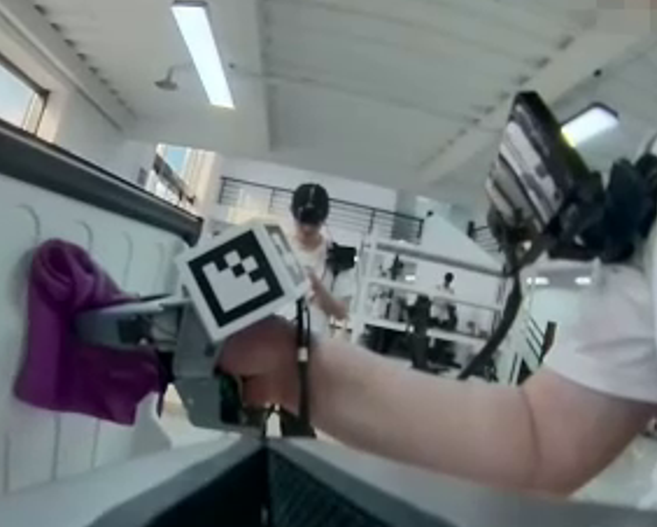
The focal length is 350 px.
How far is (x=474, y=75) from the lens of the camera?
2.24 metres

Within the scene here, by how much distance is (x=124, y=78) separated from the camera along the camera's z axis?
2.75m

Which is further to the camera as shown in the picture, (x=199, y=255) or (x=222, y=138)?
(x=222, y=138)

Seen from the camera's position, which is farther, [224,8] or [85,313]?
[224,8]

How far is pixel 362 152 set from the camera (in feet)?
12.58

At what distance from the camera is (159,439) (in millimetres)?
353

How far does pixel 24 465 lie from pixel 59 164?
0.790ft

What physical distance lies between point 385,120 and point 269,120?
1117 millimetres

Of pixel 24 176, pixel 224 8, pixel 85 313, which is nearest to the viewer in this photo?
pixel 24 176

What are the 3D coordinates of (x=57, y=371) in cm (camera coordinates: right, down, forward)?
(-20.6, 8.6, 21.2)

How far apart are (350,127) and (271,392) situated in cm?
337.2

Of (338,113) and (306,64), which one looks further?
(338,113)

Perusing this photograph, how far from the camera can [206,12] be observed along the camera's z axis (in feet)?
4.95

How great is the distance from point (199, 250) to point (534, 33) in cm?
237.0

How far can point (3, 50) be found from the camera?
70.03 inches

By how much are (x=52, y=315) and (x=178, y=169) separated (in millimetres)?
3833

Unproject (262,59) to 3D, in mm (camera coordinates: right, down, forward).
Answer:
(-417, -1429, 2214)

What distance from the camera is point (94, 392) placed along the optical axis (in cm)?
24.1

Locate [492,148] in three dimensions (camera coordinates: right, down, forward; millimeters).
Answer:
(1392, -950, 2832)

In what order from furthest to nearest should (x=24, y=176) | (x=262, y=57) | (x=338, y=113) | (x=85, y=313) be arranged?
(x=338, y=113), (x=262, y=57), (x=85, y=313), (x=24, y=176)

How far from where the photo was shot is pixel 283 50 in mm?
2277

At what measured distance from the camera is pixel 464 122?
2787 mm

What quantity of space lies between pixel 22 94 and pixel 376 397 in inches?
147.11
